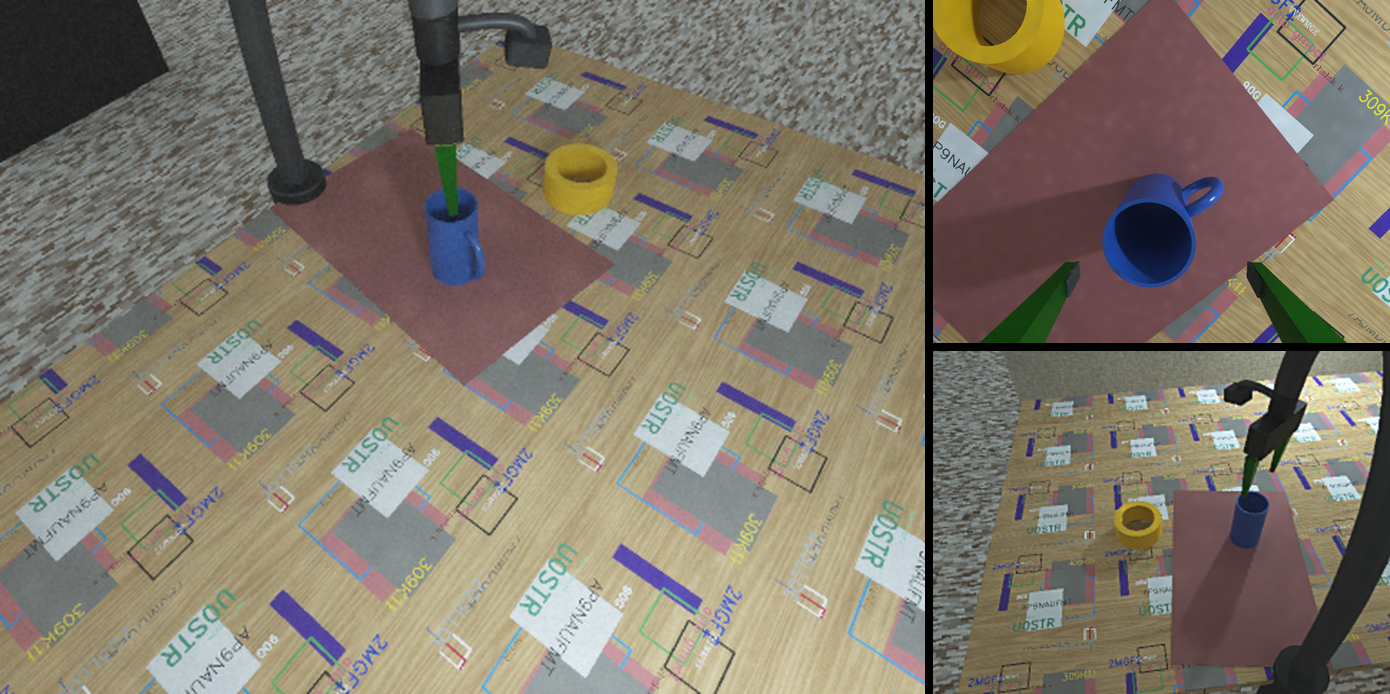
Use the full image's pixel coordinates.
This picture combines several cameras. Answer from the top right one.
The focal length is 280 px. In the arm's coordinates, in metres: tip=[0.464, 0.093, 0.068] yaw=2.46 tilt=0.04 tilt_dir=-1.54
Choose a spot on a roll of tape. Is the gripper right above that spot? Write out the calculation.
Roll of tape: at (1008, 54)
Going straight down, the gripper lands at: (1167, 201)
Offset right in the image ~ -0.141 m
Offset up in the image ~ 0.144 m
Image right, in the arm's axes = (cos(yaw), sin(yaw)) = (cos(2.46), sin(2.46)) = (-0.777, 0.630)
Image up, in the arm's axes = (-sin(yaw), cos(yaw)) = (-0.630, -0.777)
Move = offset right * image right + offset up * image up = -0.141 * (-0.777, 0.630) + 0.144 * (-0.630, -0.777) = (0.019, -0.201) m
Goal = tip + move = (0.464, 0.093) + (0.019, -0.201) = (0.483, -0.108) m
Length of the move = sqrt(0.019**2 + (-0.201)**2) = 0.202 m
Lined up (within 0.02 m)? 0.202 >= 0.02, so no
